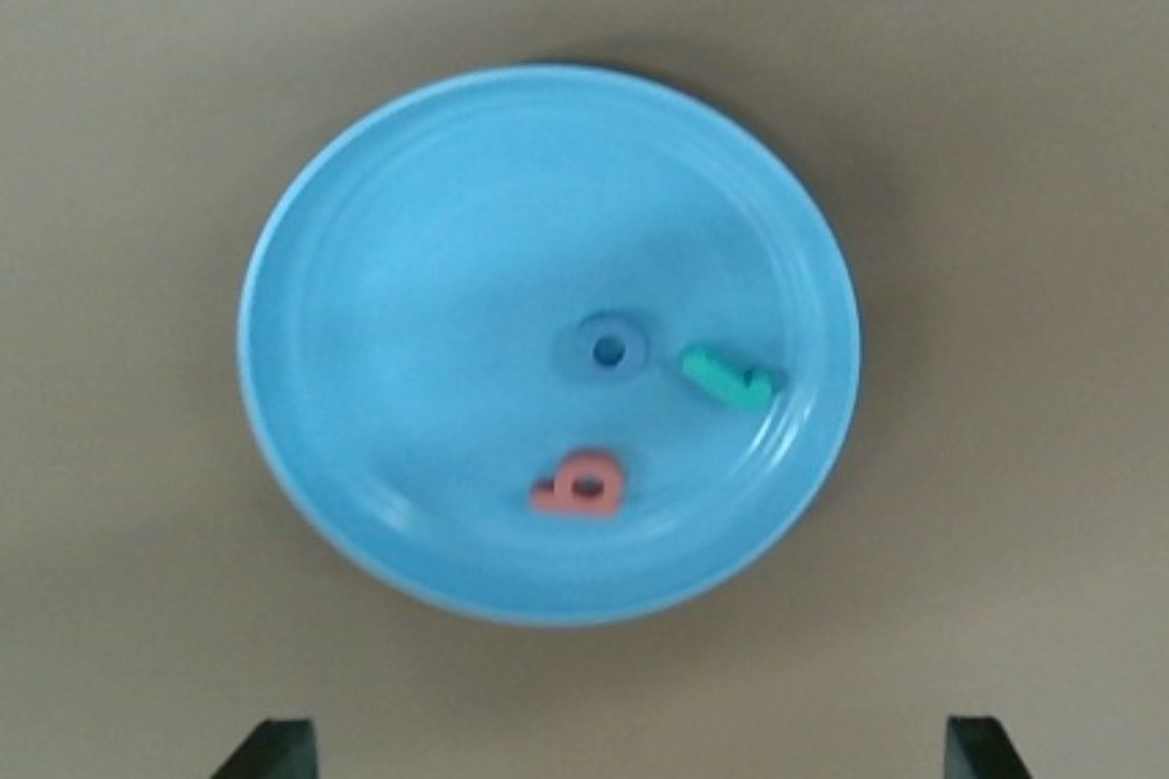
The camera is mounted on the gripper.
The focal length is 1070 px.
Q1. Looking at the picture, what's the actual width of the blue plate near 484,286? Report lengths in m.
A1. 0.195 meters

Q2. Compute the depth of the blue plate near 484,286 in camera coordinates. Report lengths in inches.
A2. 13.6 inches

